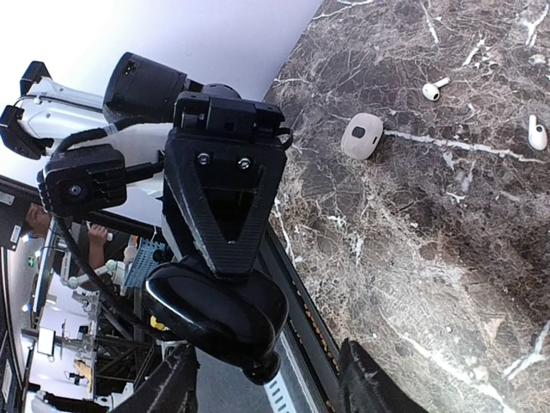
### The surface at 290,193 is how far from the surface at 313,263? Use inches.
About 4.7 inches.

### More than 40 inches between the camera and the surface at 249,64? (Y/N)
N

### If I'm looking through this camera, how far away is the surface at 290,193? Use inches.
I'd estimate 16.3 inches.

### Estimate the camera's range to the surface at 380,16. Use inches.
That's 13.8 inches.

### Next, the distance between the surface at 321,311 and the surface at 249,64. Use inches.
That's roughly 20.9 inches.

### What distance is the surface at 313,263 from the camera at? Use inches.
It's roughly 13.2 inches from the lens.

